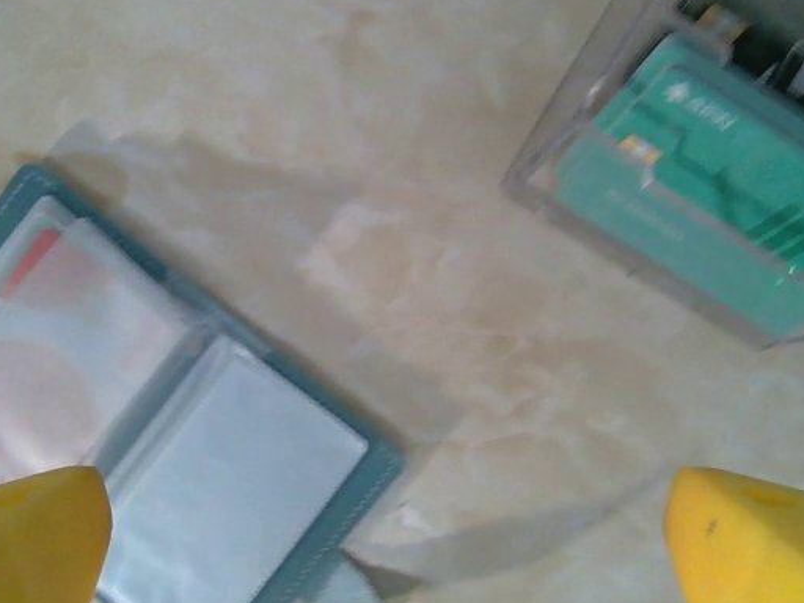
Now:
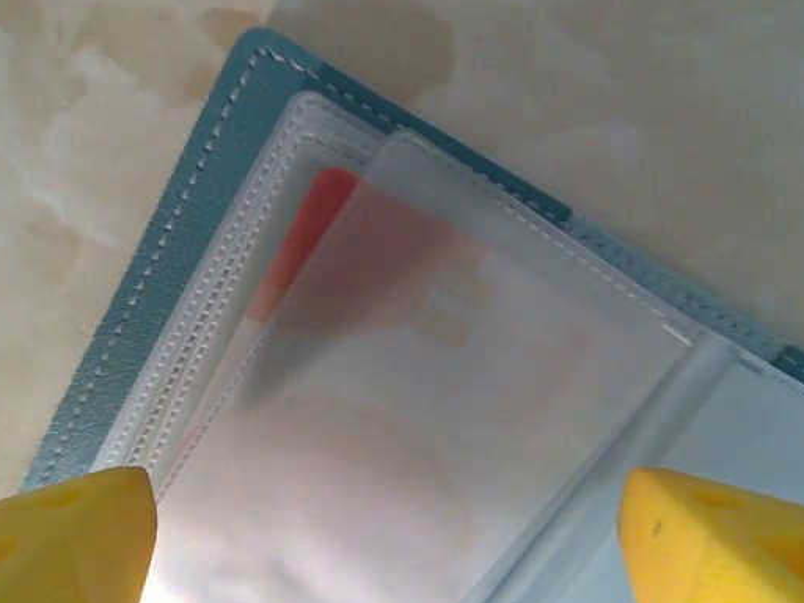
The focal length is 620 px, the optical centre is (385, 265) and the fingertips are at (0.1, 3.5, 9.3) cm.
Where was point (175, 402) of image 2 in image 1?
out of view
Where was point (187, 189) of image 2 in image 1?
out of view
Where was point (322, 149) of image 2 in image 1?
[46, 222]
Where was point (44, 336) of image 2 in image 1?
out of view
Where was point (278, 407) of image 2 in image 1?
[4, 344]
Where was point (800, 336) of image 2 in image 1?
[287, 352]
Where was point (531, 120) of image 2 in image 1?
[160, 223]
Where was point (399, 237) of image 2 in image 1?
[73, 267]
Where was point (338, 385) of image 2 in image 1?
[35, 336]
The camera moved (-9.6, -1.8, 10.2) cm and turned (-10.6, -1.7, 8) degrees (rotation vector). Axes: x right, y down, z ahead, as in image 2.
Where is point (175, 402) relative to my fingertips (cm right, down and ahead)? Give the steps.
Match in image 1: out of view, so can't triangulate
Depth by eye ≈ 10.1 cm
Right of the camera = (x - centre x) * depth / focal length = (175 - 385) * 10.1 / 620 = -3.4 cm
Down from the camera = (y - centre y) * depth / focal length = (402 - 265) * 10.1 / 620 = 2.2 cm
From the fingertips = (right, down, depth) - fingertips = (-3.4, 2.2, 10.1) - (0.1, 3.5, 9.3) = (-3.5, -1.3, 0.8) cm
If I closed now, would that point be between the fingertips? maybe
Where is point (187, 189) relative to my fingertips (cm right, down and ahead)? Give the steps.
Match in image 1: out of view, so can't triangulate
Depth by eye ≈ 10.0 cm
Right of the camera = (x - centre x) * depth / focal length = (187 - 385) * 10.0 / 620 = -3.2 cm
Down from the camera = (y - centre y) * depth / focal length = (189 - 265) * 10.0 / 620 = -1.2 cm
From the fingertips = (right, down, depth) - fingertips = (-3.2, -1.2, 10.0) - (0.1, 3.5, 9.3) = (-3.3, -4.7, 0.7) cm
If I closed now, would that point be between the fingertips? no
